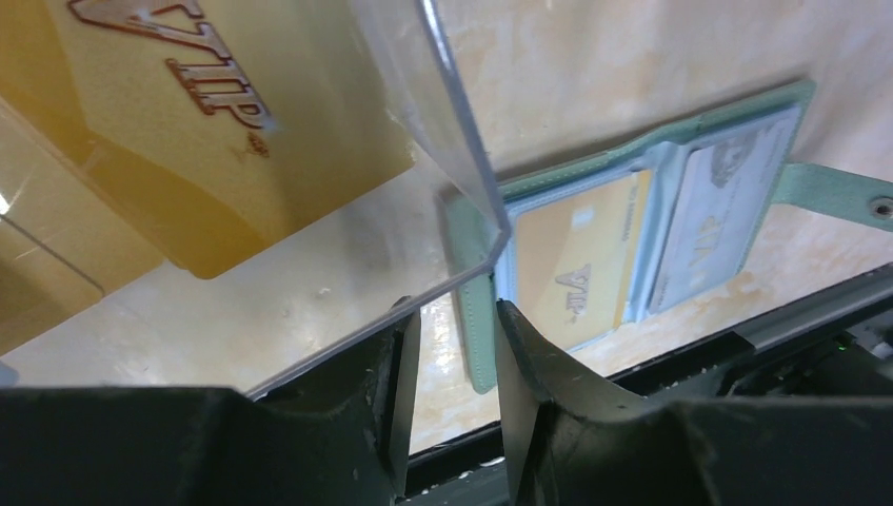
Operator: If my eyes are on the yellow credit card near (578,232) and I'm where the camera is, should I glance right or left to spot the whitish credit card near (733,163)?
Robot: right
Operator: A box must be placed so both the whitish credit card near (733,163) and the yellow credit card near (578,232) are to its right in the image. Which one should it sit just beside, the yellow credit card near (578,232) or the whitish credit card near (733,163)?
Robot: the yellow credit card
